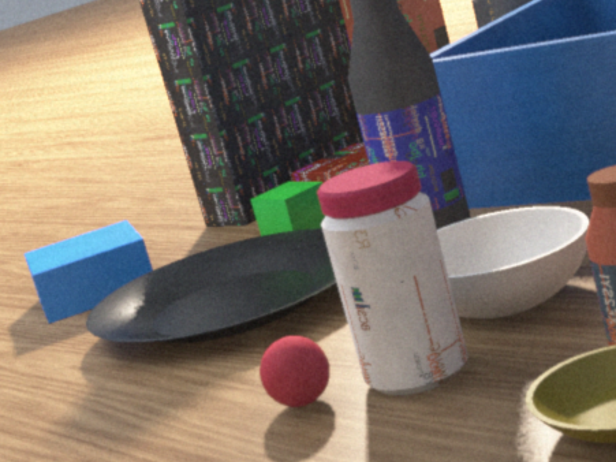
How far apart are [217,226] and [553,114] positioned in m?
0.362

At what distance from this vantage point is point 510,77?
0.986 meters

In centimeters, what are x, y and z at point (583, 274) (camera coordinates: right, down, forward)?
(17.3, 2.7, 83.6)

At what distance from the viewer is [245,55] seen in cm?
118.9

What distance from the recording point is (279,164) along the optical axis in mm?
1219

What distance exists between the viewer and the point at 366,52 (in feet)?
2.950

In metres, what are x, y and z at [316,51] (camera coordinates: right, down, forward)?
(0.008, -0.170, 1.257)

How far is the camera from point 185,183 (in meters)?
1.443

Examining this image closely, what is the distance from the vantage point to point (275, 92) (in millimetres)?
1216

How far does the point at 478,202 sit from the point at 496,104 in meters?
0.084

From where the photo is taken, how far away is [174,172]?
4.986ft

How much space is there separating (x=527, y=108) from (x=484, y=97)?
0.036 meters

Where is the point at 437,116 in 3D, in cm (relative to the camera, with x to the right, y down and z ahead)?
(8.9, -7.8, 91.1)

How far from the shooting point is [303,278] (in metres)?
0.973

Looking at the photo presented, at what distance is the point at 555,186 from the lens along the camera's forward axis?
99.8 centimetres
